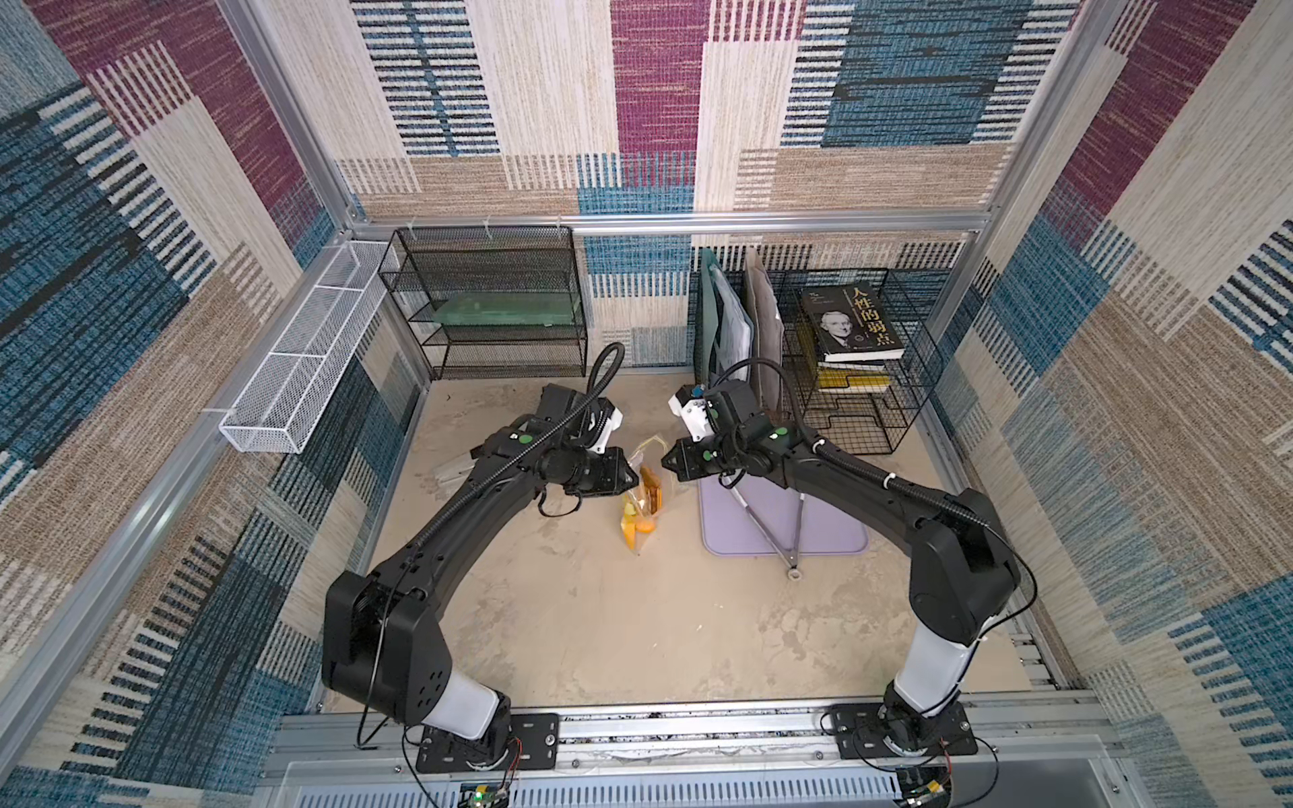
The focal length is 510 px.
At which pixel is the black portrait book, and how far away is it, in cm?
(850, 324), 99.6 cm
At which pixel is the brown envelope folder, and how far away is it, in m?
(765, 341), 1.024 m
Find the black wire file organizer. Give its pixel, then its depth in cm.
(873, 344), 95.4 cm
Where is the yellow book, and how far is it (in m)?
(846, 377), 0.923 m
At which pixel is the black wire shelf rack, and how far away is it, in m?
(482, 302), 0.988 m
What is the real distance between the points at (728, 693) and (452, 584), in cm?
52.0
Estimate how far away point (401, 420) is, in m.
1.17
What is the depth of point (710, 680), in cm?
80.5
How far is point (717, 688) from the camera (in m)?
0.80
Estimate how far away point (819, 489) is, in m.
0.60
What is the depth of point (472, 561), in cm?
50.3
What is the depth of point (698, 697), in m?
0.79
